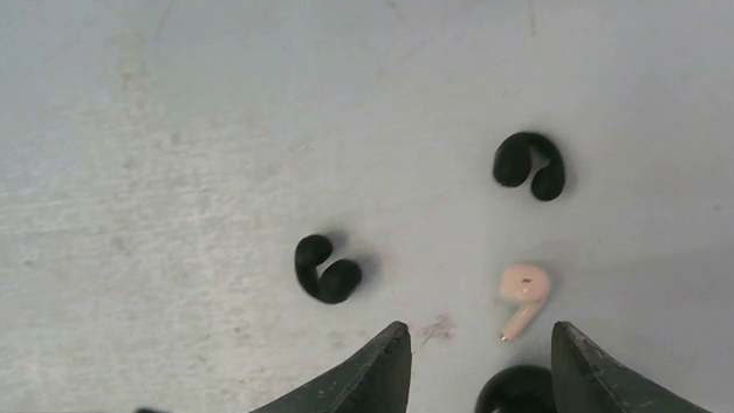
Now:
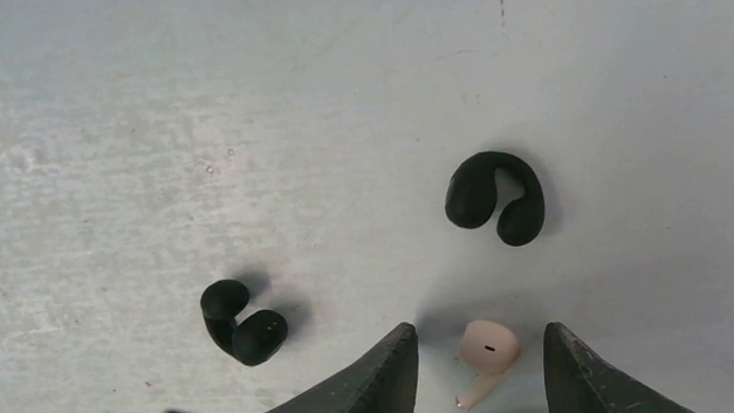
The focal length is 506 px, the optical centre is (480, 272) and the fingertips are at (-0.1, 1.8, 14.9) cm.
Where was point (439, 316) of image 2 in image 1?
[484, 260]
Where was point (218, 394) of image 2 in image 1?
[296, 338]
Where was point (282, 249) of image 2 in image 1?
[360, 211]
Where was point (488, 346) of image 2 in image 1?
[525, 279]
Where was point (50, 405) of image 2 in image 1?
[151, 352]
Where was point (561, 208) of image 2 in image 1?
[578, 173]
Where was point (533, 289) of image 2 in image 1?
[560, 235]
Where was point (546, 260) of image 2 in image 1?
[569, 212]
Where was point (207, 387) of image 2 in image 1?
[287, 332]
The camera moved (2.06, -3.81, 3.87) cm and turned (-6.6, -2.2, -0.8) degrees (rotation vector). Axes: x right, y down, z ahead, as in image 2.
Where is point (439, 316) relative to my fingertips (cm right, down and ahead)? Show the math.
Same point in image 1: (484, 260)
Lens distortion: small
Without the rotation = (484, 260) rotated by (6.6, 2.2, 0.8) degrees = (504, 201)
Shift in y = 201 - 316 = -115 px
Pixels from centre = 201 - 272 = -71 px
Depth = (focal length * move down - pixels from centre * move ahead) / shift = (506 * (-3.81) - (-71) * 3.87) / (-115) = (-1927.86 - (-274.77)) / (-115) = -1653.09 / (-115) = 14.4 cm
Right of the camera = (x - centre x) * depth / focal length = (439 - 480) * 14.4 / 506 = -1.2 cm
Down from the camera = (y - centre y) * depth / focal length = (316 - 272) * 14.4 / 506 = 1.3 cm
Offset = (right, down, depth) - fingertips = (-1.2, 1.3, 14.4) - (-0.1, 1.8, 14.9) = (-1.1, -0.5, -0.5) cm
Would the fingertips close on that exact spot? yes
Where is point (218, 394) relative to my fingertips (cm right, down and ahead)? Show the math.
Same point in image 1: (296, 338)
Lens distortion: small
Without the rotation = (296, 338) rotated by (6.6, 2.2, 0.8) degrees = (319, 276)
Shift in y = 276 - 394 = -118 px
Pixels from centre = 276 - 272 = 4 px
Depth = (focal length * move down - pixels from centre * move ahead) / shift = (506 * (-3.81) - 4 * 3.87) / (-118) = (-1927.86 - 15.48) / (-118) = -1943.34 / (-118) = 16.5 cm
Right of the camera: about -8.7 cm
Down from the camera: about 4.0 cm
Offset = (right, down, depth) - fingertips = (-8.7, 4.0, 16.5) - (-0.1, 1.8, 14.9) = (-8.6, 2.2, 1.6) cm
Would the fingertips close on that exact spot? no
